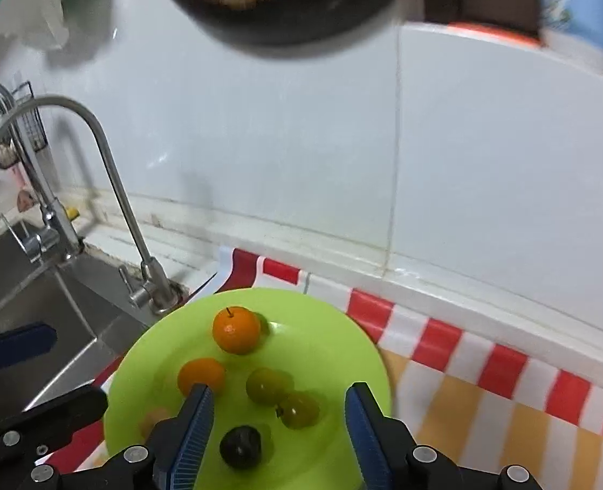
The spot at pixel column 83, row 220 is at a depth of 21.3 in.
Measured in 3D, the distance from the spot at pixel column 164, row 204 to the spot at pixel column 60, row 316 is 12.7 in.
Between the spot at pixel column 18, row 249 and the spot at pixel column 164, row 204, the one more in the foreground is the spot at pixel column 164, row 204.
